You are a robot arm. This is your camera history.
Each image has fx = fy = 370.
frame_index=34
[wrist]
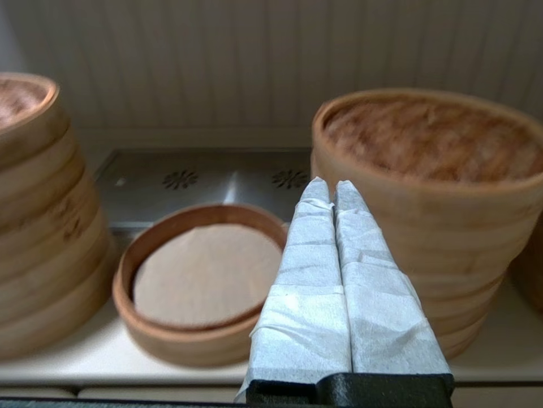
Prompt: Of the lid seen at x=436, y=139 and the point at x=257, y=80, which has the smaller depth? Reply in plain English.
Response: Measured from the camera, the closer of the lid seen at x=436, y=139 and the point at x=257, y=80 is the lid seen at x=436, y=139.

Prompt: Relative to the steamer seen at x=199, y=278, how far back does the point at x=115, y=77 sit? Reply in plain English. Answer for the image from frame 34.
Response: The difference in camera distance, the point at x=115, y=77 minus the steamer seen at x=199, y=278, is 9.2 inches.

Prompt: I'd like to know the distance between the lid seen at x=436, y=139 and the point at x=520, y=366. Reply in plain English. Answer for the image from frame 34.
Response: The segment joining the lid seen at x=436, y=139 and the point at x=520, y=366 has a length of 12.3 inches.

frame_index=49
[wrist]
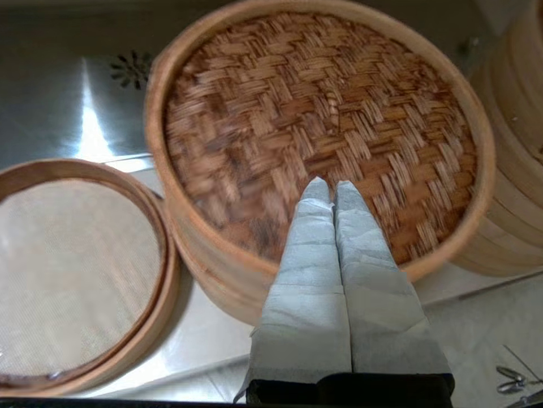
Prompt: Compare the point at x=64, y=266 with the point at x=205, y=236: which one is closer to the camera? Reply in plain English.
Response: The nearer to the camera, of the point at x=64, y=266 and the point at x=205, y=236, is the point at x=205, y=236.

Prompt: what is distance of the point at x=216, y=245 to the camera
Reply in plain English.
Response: The camera sees the point at x=216, y=245 at a depth of 9.4 inches.

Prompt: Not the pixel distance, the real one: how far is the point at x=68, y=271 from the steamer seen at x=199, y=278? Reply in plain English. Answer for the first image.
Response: The segment joining the point at x=68, y=271 and the steamer seen at x=199, y=278 has a length of 6.7 inches.

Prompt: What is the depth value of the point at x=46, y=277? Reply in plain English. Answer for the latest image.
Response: The scene depth at the point at x=46, y=277 is 17.7 inches.

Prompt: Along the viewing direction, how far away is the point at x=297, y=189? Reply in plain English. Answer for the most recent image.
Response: The camera is separated from the point at x=297, y=189 by 10.3 inches.

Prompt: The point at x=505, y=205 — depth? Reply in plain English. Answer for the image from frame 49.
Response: Relative to the camera, the point at x=505, y=205 sits at a depth of 14.7 inches.

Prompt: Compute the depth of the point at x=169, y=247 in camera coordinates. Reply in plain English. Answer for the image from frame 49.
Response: As far as I can tell, the point at x=169, y=247 is 17.8 inches from the camera.

